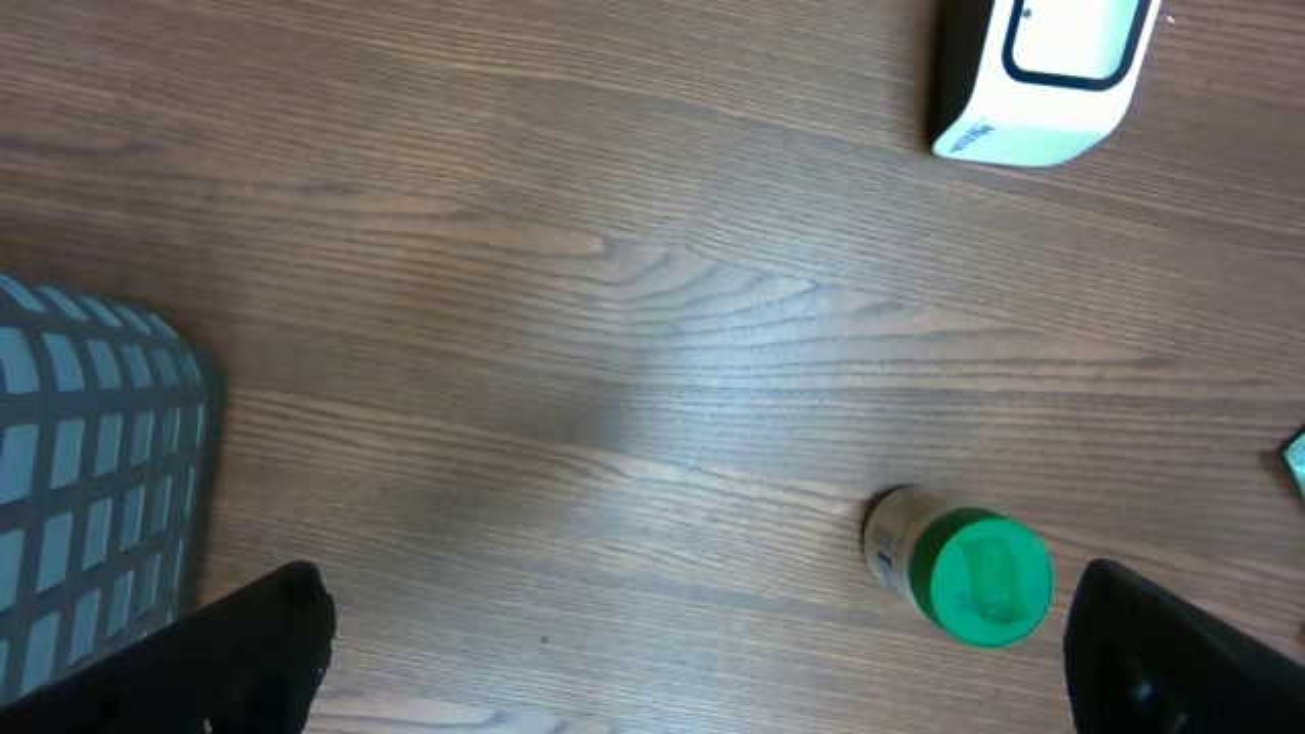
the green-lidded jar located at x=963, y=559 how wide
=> About 6.2 cm
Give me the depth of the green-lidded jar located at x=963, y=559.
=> About 32.5 cm
